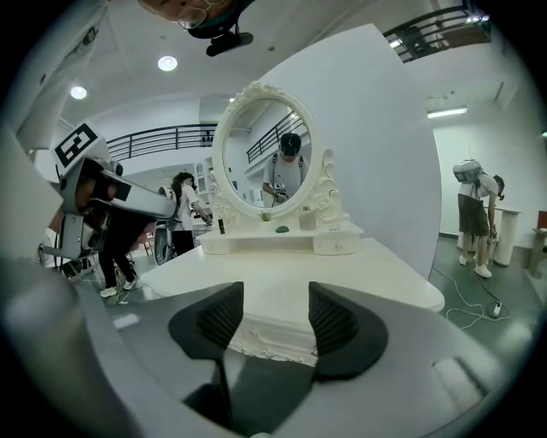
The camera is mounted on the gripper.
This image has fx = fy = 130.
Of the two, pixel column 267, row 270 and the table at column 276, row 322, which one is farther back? Pixel column 267, row 270
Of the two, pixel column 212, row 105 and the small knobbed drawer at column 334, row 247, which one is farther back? Pixel column 212, row 105
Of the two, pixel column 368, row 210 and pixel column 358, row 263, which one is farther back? Pixel column 368, row 210
